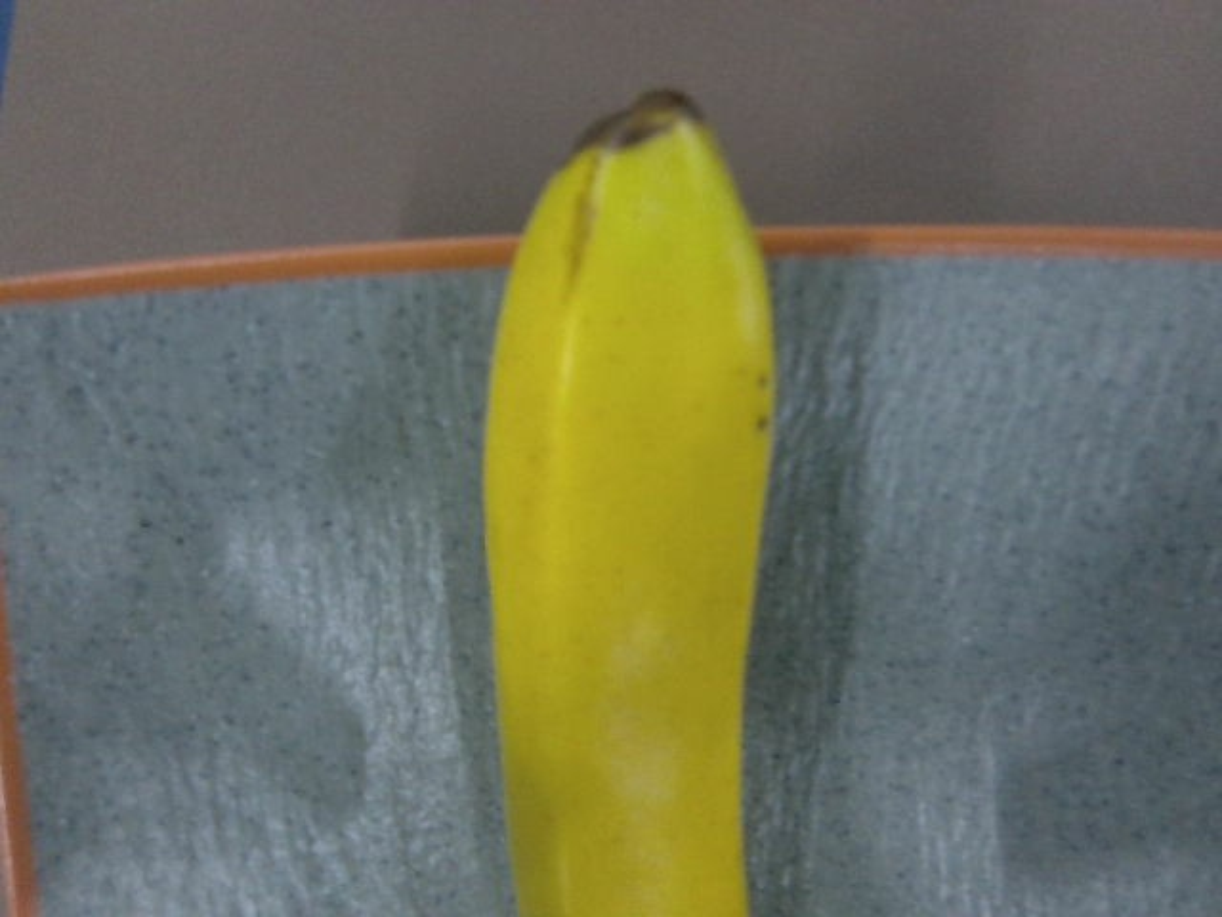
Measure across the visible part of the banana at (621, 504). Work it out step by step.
Real size ≈ 3.7 cm
Endpoints: (485, 504), (762, 504)
Size in pixels = 762 - 485 = 277 px
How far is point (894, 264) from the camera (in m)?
0.128
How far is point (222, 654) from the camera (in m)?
0.142
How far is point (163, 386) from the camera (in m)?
0.126
